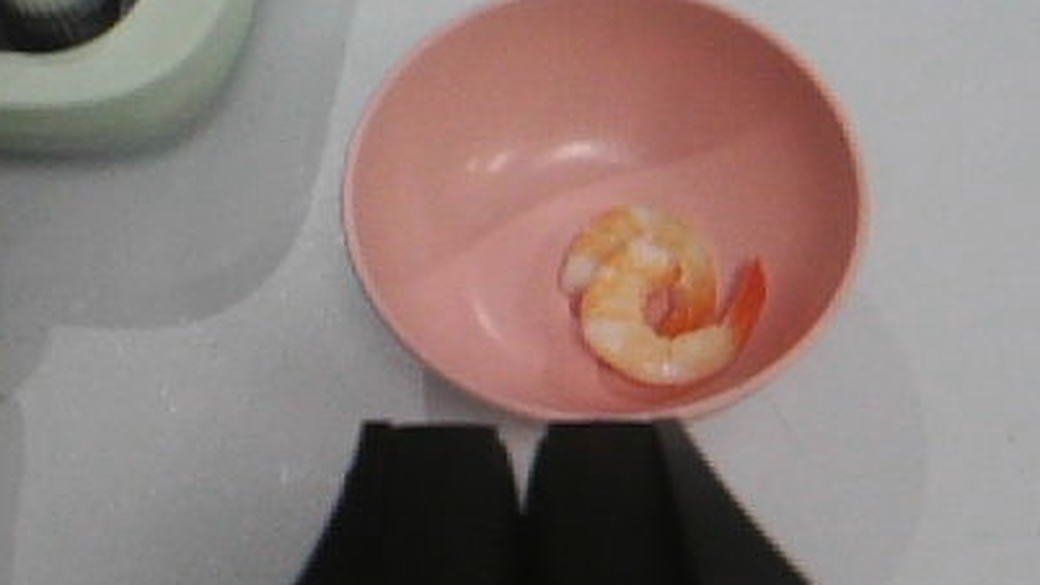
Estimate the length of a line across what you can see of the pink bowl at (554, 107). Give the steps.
Physical size: about 13.4 cm
Edge pixels: (345, 201), (862, 201)
Size in the image = 862 - 345 = 517 px
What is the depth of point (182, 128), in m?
0.418
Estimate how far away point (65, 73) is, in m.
0.357
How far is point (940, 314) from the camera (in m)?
0.372
